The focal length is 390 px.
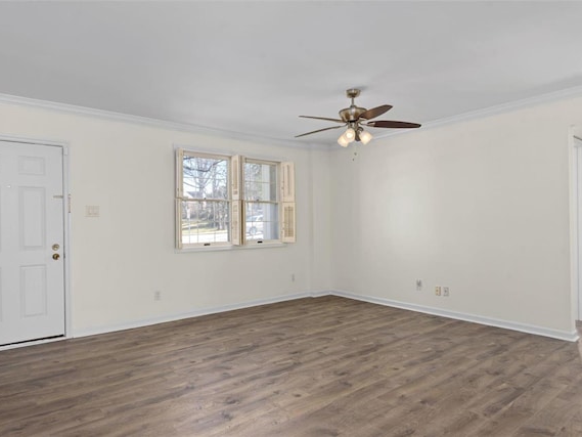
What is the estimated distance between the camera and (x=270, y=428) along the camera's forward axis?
2.42m

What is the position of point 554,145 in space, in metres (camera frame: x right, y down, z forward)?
(2.83, -0.78, 4.19)

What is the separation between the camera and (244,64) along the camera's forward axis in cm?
329

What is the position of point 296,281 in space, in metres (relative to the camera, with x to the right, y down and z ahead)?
(0.08, 1.05, 6.45)

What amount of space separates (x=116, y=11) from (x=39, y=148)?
2482mm

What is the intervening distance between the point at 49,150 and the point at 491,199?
513 centimetres

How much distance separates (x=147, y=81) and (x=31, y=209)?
1.96m

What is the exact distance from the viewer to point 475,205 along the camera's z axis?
486cm

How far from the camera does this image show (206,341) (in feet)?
13.7

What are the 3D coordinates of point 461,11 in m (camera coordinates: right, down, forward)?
(1.10, -1.33, 2.50)

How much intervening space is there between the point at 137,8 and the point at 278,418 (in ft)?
9.06

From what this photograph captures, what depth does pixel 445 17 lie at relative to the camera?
2.57m

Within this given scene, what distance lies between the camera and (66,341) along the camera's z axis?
13.9 ft

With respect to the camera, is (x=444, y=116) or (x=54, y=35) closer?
(x=54, y=35)

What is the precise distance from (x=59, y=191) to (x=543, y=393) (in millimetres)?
4939

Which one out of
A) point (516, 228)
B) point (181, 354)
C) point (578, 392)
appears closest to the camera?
point (578, 392)

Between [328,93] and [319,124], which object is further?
[319,124]

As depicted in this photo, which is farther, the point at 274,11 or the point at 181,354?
the point at 181,354

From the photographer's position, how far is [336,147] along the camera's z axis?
263 inches

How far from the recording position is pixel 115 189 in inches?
185

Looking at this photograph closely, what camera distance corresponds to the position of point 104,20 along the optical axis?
8.37 feet

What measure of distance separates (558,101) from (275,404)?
416cm

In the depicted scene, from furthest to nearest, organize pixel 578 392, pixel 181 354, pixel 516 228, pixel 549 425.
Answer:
pixel 516 228, pixel 181 354, pixel 578 392, pixel 549 425
